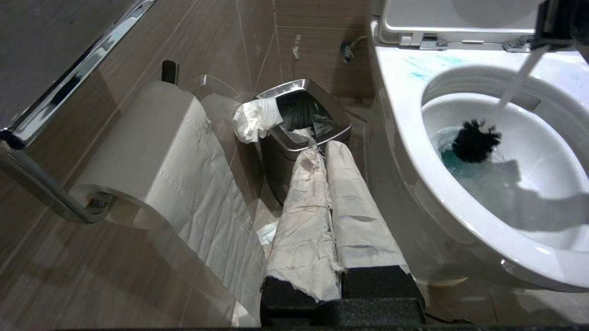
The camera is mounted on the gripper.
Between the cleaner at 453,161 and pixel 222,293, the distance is 61 centimeters.
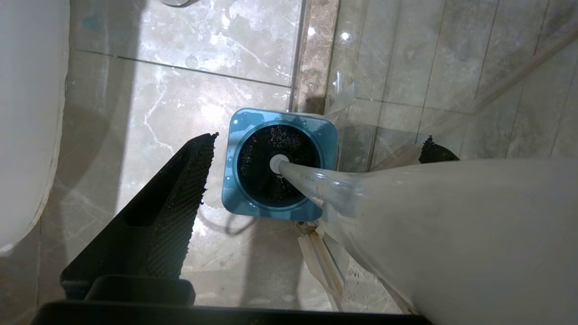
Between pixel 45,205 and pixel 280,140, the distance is 35 centimeters.
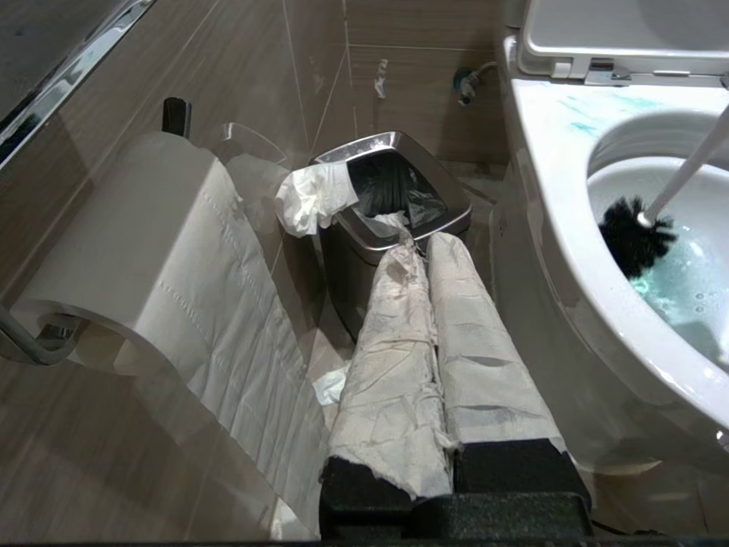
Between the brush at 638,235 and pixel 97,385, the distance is 65 centimeters.
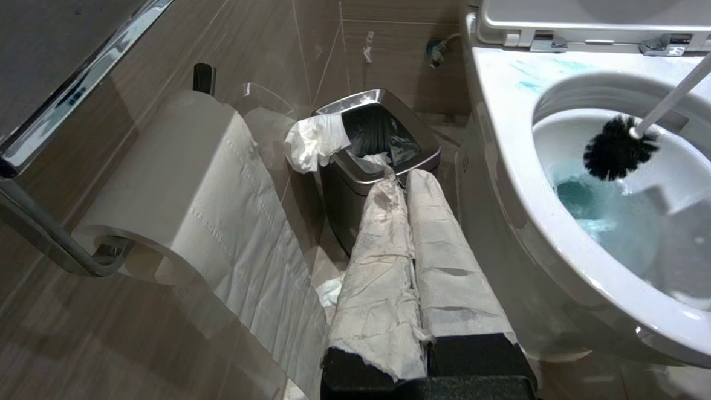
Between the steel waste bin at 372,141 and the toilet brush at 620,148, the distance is 45 centimeters.
